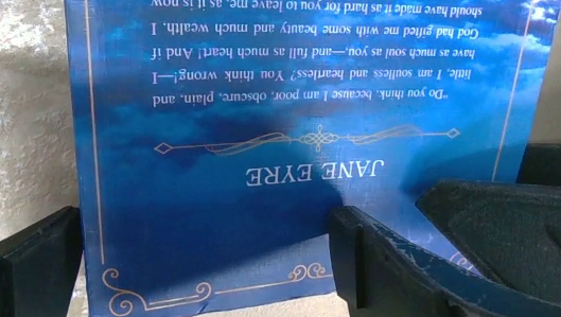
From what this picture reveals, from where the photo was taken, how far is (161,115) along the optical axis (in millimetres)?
120

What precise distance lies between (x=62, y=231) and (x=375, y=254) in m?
0.083

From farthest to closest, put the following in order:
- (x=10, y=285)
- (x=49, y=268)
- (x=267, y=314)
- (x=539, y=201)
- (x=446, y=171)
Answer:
1. (x=267, y=314)
2. (x=446, y=171)
3. (x=539, y=201)
4. (x=49, y=268)
5. (x=10, y=285)

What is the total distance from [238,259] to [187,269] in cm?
1.6

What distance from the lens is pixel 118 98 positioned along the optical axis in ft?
0.375

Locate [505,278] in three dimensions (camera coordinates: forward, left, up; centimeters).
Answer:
(14.3, -6.6, -3.5)

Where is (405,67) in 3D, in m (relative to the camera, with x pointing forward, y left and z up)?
(0.140, -0.037, 0.028)

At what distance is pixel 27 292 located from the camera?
10.0cm

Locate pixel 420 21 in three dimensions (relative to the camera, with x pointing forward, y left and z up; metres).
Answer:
(0.137, -0.041, 0.040)

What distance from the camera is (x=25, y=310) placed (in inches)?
3.92

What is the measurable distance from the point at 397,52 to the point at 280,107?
0.128ft

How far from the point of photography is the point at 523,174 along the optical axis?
17.9 centimetres

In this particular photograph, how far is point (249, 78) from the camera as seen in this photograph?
125mm

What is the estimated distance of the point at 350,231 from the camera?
132 millimetres

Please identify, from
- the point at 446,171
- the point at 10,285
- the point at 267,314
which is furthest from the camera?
the point at 267,314

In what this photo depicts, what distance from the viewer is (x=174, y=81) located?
0.118 m

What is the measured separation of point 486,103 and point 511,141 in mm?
19

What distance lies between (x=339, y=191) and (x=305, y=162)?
0.016 m

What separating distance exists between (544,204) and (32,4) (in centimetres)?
15.6

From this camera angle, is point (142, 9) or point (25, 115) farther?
point (25, 115)

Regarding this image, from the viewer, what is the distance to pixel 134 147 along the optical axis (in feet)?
0.394

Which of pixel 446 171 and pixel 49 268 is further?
pixel 446 171

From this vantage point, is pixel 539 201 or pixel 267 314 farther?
pixel 267 314
